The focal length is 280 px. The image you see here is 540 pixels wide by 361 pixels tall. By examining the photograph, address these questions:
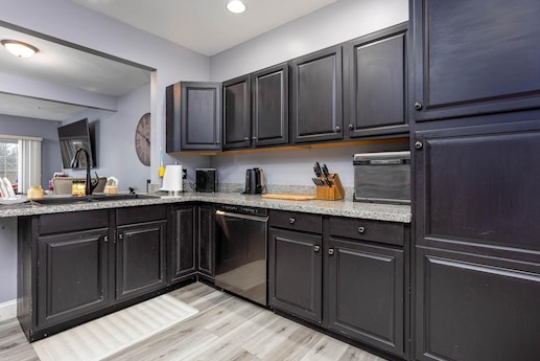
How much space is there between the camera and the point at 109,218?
7.31 ft

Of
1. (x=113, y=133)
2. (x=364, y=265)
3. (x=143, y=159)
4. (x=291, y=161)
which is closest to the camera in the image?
(x=364, y=265)

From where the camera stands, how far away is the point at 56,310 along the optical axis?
1.96m

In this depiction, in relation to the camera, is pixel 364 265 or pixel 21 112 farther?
pixel 21 112

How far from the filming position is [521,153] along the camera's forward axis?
129cm

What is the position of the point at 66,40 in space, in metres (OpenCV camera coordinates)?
(-1.81, -1.24, 2.46)

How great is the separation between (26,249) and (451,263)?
2697 mm

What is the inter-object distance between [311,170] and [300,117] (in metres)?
0.57

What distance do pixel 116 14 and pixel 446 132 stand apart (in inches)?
120

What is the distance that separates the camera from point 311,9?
8.89ft

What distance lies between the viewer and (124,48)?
2864mm

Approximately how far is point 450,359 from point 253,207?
155 cm

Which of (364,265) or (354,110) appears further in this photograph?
(354,110)

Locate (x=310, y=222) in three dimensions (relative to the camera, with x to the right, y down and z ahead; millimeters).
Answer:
(289, 297, 1996)

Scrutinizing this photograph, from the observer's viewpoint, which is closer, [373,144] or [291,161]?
[373,144]

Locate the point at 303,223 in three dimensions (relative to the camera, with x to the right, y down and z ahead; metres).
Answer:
(0.24, 0.31, 2.03)

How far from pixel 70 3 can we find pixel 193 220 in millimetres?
2248

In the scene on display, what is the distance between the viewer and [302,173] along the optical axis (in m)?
2.85

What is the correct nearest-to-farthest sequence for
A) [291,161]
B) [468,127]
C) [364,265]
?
[468,127] < [364,265] < [291,161]

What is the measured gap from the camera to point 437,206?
1.51m

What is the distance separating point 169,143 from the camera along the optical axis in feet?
10.4

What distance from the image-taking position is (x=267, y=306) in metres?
2.31

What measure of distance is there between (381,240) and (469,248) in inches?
16.9
